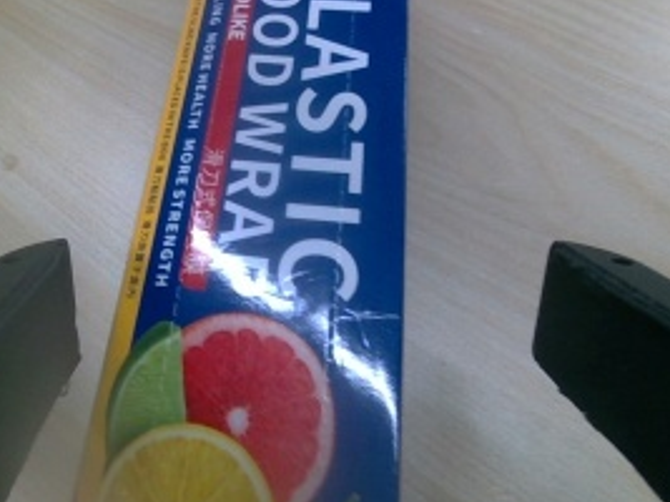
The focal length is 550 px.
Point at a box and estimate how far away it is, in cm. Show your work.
Position in the image: (277, 242)
Edges: (136, 228), (402, 234)
Span in pixels = √((402 - 136)² + (234 - 228)²) = 266 px
Real span ≈ 4.9 cm
Distance = focal length · real span / span in pixels = 550 · 4.9 / 266 = 10.1 cm
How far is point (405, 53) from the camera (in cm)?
11.3
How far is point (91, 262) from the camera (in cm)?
16.2
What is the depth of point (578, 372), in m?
0.086
